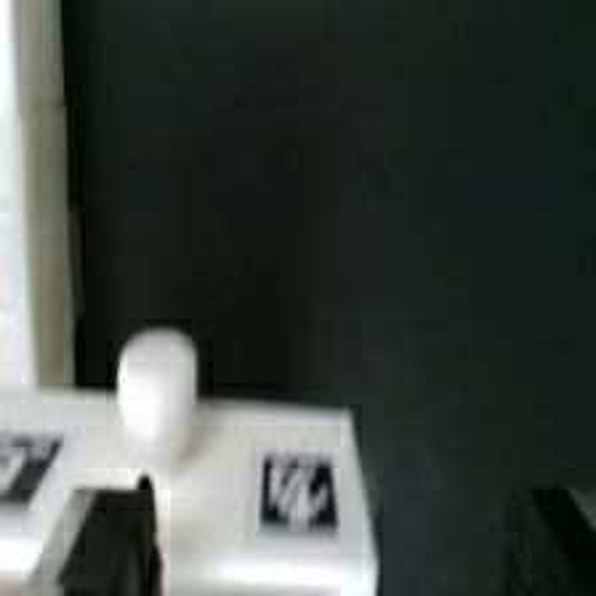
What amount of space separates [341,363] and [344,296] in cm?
1.7

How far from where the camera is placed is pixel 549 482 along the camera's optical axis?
0.20 meters

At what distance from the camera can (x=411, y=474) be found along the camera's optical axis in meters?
0.20

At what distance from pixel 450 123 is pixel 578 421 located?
0.10 meters

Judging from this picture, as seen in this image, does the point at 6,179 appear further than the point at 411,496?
No

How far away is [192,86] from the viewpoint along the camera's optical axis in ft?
0.53

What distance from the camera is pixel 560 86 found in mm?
168

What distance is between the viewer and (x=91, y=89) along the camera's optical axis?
0.527 feet

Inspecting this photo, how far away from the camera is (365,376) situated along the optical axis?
18.7 cm

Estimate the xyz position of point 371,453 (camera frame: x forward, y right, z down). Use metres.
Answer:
(0.194, 0.032, 0.042)

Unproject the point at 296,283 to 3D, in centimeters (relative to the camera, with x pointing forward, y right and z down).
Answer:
(17.8, -0.2, -0.2)

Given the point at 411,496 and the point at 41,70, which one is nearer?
the point at 41,70

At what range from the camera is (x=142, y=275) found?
0.572ft

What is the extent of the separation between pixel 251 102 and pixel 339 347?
0.07 m

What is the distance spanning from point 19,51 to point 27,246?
0.04 meters

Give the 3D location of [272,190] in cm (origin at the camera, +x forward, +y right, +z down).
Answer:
(17.0, -1.2, -2.4)

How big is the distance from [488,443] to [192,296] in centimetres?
13.9

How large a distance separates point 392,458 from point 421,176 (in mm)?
74

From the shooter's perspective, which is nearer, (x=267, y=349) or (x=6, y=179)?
(x=6, y=179)

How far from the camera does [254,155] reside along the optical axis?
16.8cm

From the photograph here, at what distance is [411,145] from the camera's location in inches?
6.68
